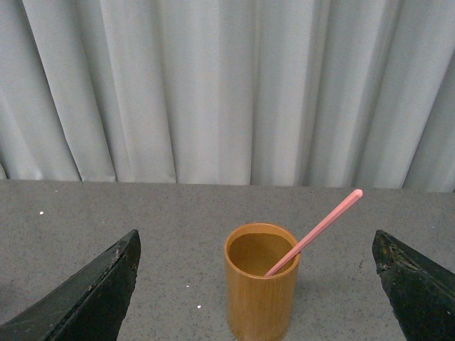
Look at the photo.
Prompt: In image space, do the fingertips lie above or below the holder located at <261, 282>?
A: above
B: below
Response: A

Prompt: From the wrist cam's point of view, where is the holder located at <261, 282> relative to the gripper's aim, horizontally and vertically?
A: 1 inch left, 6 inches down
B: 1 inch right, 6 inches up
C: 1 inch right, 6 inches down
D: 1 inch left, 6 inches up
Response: C

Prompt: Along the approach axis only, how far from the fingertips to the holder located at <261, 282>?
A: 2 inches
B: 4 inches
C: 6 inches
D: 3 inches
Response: B

